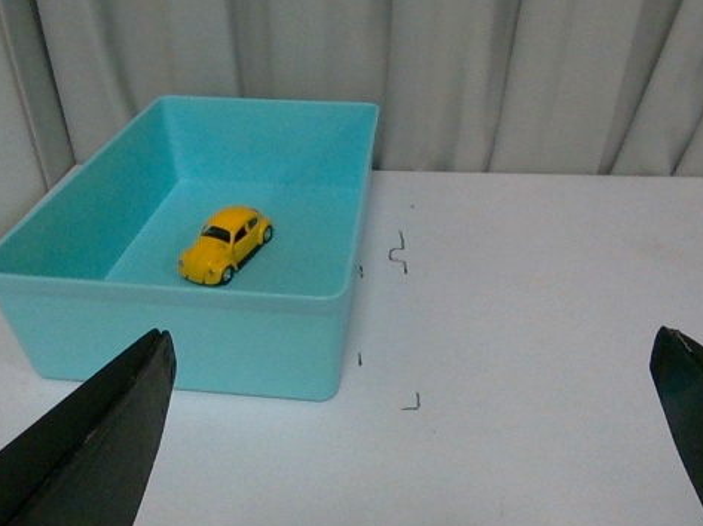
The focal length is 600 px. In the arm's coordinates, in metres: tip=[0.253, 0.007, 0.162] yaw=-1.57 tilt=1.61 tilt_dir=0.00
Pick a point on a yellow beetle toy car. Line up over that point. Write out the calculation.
Yellow beetle toy car: pixel (237, 231)
Going straight down, the gripper lands: below the picture
Error right in the picture ≈ -0.100 m
Error up in the picture ≈ 0.362 m
Picture right, in the arm's axes = (cos(yaw), sin(yaw)) = (cos(-1.57), sin(-1.57)) = (0.001, -1.000)
Picture up, in the arm's axes = (-sin(yaw), cos(yaw)) = (1.000, 0.001)
Move = error right × picture right + error up × picture up = -0.100 × (0.001, -1.000) + 0.362 × (1.000, 0.001) = (0.362, 0.100) m
Target = tip + move = (0.253, 0.007) + (0.362, 0.100) = (0.615, 0.107) m
Distance to move = √(0.362² + 0.100²) = 0.376 m
Lined up already (within 0.02 m)? 0.376 ≥ 0.02, so no
